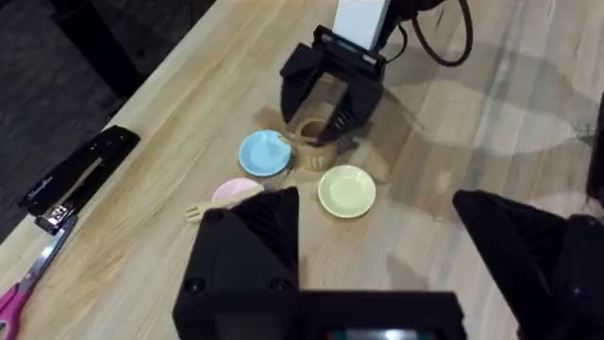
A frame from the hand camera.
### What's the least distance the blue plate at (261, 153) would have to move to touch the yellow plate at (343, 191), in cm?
~6 cm.

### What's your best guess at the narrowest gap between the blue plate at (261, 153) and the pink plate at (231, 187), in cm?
~1 cm.

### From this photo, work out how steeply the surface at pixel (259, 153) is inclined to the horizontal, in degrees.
~3 degrees.

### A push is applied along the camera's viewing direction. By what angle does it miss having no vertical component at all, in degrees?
~63 degrees.

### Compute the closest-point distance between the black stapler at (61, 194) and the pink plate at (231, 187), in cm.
~16 cm.

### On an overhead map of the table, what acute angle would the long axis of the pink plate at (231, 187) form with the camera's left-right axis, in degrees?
~21 degrees.

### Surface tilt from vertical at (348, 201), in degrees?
~86 degrees.

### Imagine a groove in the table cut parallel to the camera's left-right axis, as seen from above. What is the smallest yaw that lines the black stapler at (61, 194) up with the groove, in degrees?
~61 degrees.

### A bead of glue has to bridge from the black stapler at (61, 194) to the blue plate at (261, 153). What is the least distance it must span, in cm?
~16 cm.

